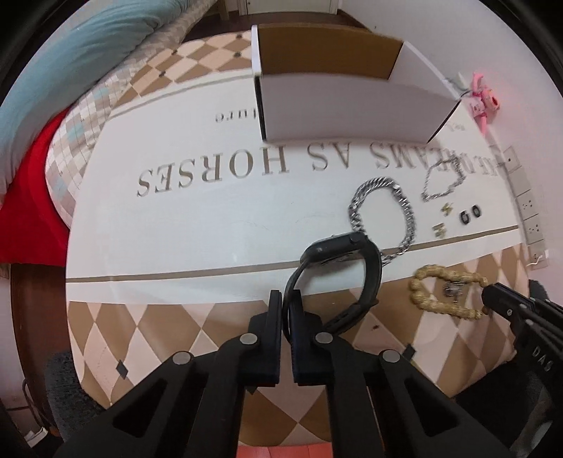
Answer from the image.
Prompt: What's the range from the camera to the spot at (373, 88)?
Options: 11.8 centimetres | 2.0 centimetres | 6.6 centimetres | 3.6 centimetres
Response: 11.8 centimetres

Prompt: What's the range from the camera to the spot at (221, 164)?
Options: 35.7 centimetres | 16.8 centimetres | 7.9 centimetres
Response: 16.8 centimetres

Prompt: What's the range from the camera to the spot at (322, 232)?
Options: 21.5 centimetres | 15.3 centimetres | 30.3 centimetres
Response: 15.3 centimetres

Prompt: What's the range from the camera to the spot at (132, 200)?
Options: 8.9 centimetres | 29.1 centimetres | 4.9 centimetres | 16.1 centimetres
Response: 16.1 centimetres

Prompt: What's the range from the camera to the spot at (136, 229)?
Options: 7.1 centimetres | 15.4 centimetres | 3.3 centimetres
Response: 15.4 centimetres

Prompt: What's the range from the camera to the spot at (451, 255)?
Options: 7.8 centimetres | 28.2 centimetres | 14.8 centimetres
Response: 14.8 centimetres

